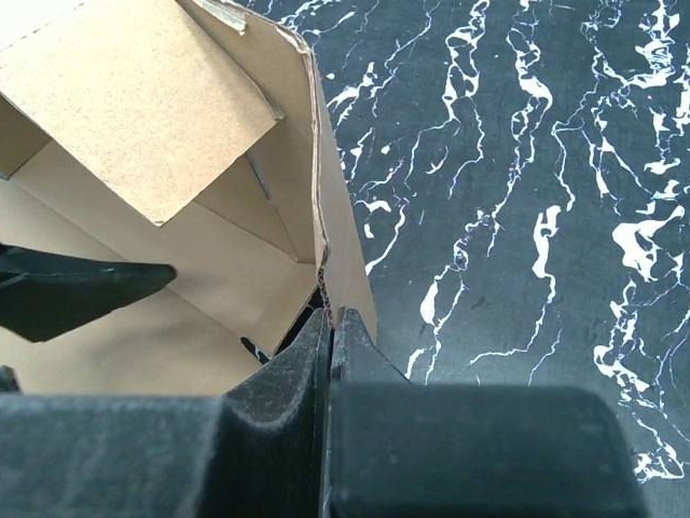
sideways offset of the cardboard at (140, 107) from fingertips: left: 53 mm
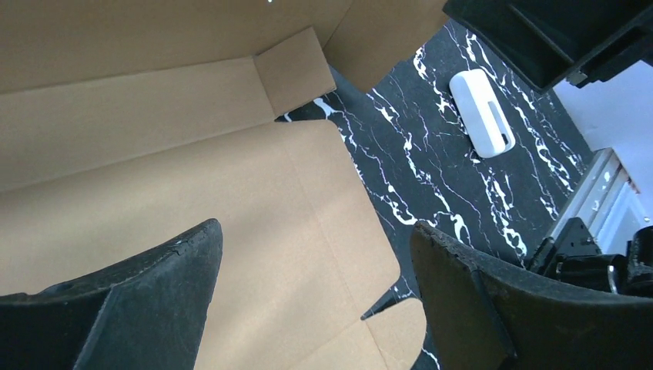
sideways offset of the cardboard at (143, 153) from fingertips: left: 121 mm
